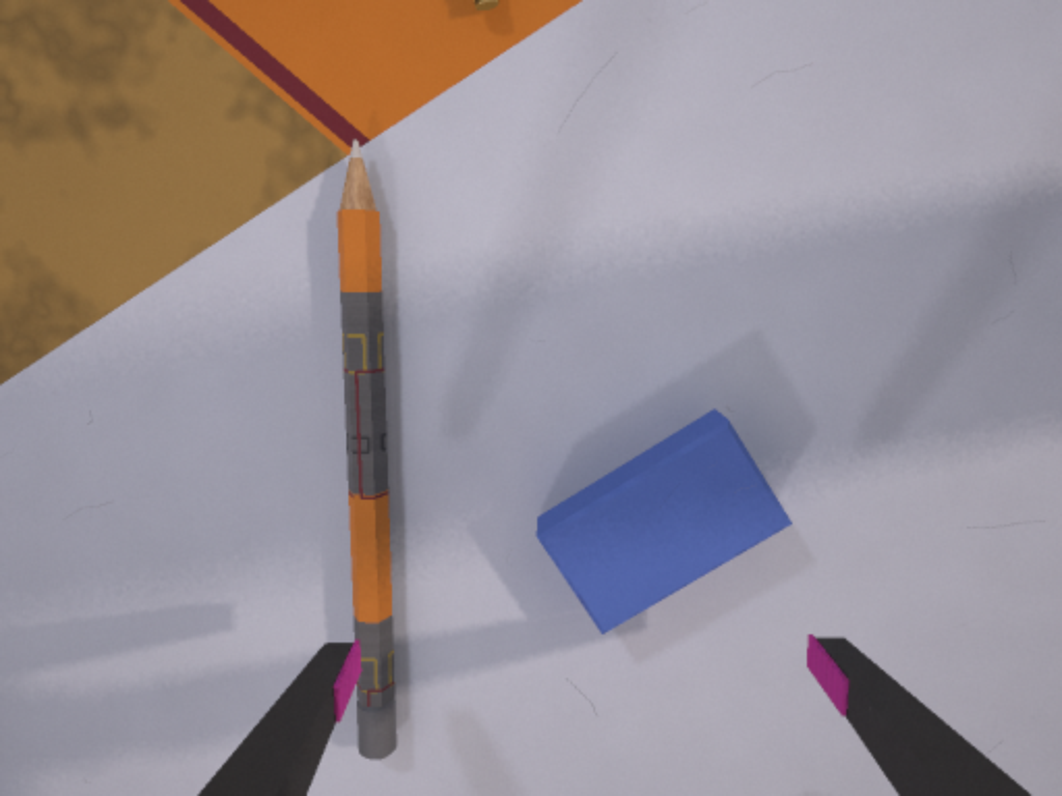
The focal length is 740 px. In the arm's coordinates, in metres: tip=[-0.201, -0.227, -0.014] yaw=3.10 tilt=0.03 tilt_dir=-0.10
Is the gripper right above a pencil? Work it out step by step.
Pencil: at (368, 459)
Where the gripper would land: (578, 588)
Error right in the picture ≈ -0.045 m
Error up in the picture ≈ 0.033 m
Picture right, in the arm's axes = (cos(yaw), sin(yaw)) = (cos(3.10), sin(3.10)) = (-0.999, 0.042)
Picture up, in the arm's axes = (-sin(yaw), cos(yaw)) = (-0.042, -0.999)
Move = error right × picture right + error up × picture up = -0.045 × (-0.999, 0.042) + 0.033 × (-0.042, -0.999) = (0.044, -0.035) m
New position = tip + move = (-0.201, -0.227) + (0.044, -0.035) = (-0.157, -0.262) m
Distance to move = √(0.044² + (-0.035)²) = 0.056 m
Lined up (within 0.02 m)? 0.056 ≥ 0.02, so no
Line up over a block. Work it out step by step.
Block: at (660, 521)
Where the gripper would land: (578, 588)
Error right in the picture ≈ 0.016 m
Error up in the picture ≈ 0.021 m
Picture right, in the arm's axes = (cos(yaw), sin(yaw)) = (cos(3.10), sin(3.10)) = (-0.999, 0.042)
Picture up, in the arm's axes = (-sin(yaw), cos(yaw)) = (-0.042, -0.999)
Move = error right × picture right + error up × picture up = 0.016 × (-0.999, 0.042) + 0.021 × (-0.042, -0.999) = (-0.017, -0.020) m
New position = tip + move = (-0.201, -0.227) + (-0.017, -0.020) = (-0.218, -0.247) m
Distance to move = √((-0.017)² + (-0.020)²) = 0.026 m
Lined up already (within 0.02 m)? 0.026 ≥ 0.02, so no
